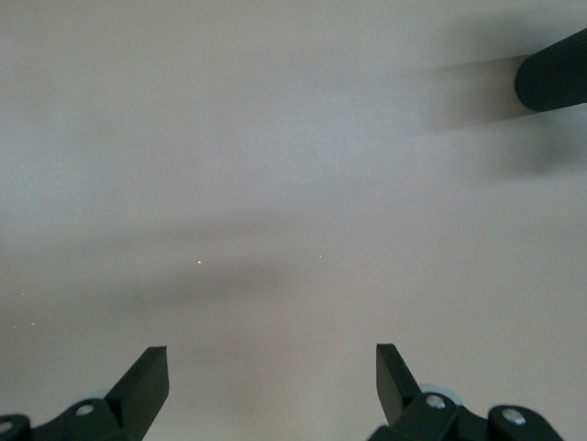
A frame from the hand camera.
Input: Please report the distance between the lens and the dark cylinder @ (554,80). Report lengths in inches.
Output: 19.4
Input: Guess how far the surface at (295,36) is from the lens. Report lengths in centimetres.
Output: 56.7
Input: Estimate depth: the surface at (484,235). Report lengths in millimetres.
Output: 613
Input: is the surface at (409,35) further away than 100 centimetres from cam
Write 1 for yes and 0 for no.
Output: 0
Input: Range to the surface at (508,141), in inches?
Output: 23.4
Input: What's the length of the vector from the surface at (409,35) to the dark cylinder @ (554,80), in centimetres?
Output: 22.0
